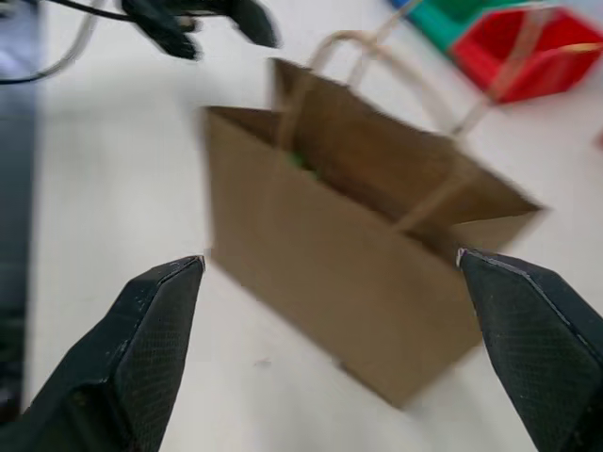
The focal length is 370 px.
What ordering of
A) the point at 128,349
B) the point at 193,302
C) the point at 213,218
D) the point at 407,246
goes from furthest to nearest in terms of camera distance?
the point at 213,218 → the point at 407,246 → the point at 193,302 → the point at 128,349

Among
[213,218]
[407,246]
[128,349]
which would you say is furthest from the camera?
[213,218]

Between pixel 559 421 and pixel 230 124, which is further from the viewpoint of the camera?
pixel 230 124

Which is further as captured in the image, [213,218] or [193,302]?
[213,218]

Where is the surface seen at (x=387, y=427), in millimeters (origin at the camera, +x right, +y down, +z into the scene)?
(62, 137, 250)

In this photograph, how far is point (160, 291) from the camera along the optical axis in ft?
0.242

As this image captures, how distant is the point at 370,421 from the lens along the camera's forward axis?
0.255 m

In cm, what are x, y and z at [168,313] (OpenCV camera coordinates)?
(-2.6, 1.8, 7.6)

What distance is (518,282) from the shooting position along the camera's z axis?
76mm

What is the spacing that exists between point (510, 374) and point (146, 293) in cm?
7.7

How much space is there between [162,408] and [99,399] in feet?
0.067

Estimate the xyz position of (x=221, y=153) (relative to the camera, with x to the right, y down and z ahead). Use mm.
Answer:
(-45, -44, 225)

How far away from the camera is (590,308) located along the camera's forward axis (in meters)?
0.066

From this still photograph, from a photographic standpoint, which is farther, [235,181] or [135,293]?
[235,181]

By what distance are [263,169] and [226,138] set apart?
1.13 inches

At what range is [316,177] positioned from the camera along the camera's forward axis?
0.197 m

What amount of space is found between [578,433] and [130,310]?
0.080m

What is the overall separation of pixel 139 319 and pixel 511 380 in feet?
0.251

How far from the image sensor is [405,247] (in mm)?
180

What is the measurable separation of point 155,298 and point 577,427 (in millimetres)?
77

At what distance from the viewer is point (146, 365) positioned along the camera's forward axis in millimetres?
66

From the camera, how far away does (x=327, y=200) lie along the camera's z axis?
0.199m

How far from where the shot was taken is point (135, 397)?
6.2 cm
